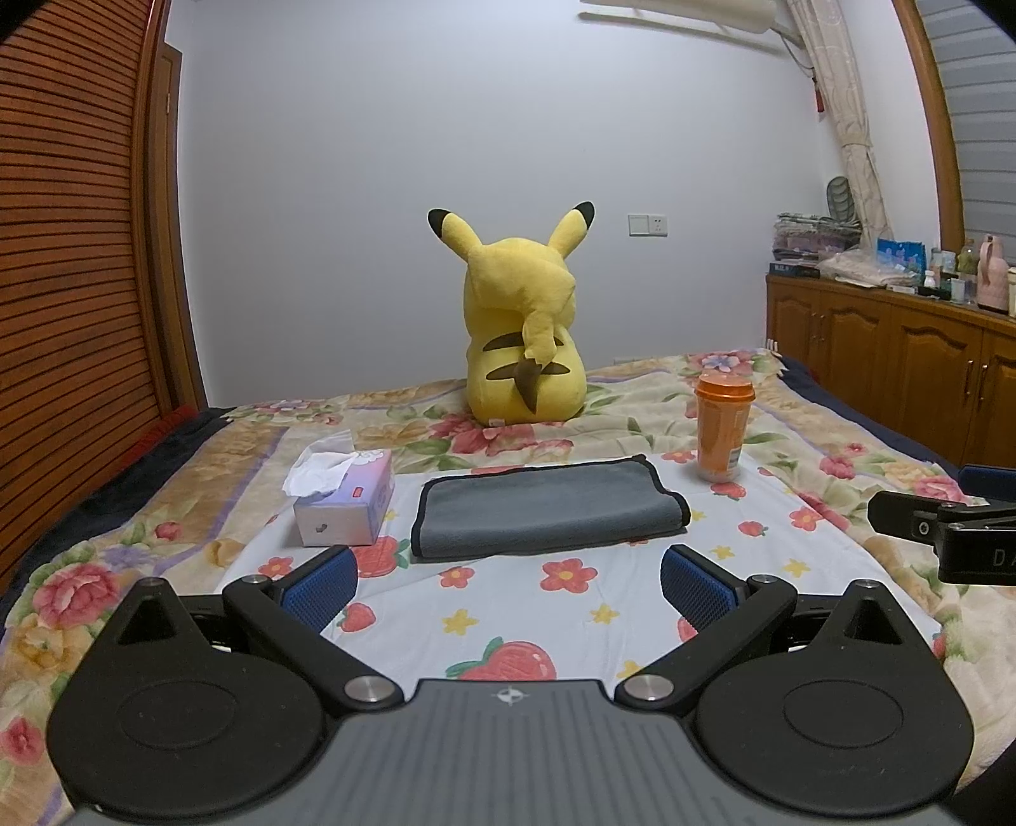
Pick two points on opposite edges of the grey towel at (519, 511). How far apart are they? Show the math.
Actual size: about 29.8 cm
Edges: (414, 523), (679, 494)
Apparent size = sqrt((679 - 414)^2 + (523 - 494)^2) = 267 px
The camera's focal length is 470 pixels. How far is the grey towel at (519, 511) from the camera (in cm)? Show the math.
Distance = focal length * actual size / apparent size = 470 * 29.8 / 267 = 52.5 cm
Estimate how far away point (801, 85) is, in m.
1.479
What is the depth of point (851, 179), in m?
1.353
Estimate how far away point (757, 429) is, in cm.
78.6
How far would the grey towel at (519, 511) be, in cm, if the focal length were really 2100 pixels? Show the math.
Distance = focal length * actual size / apparent size = 2100 * 29.8 / 267 = 234.4 cm
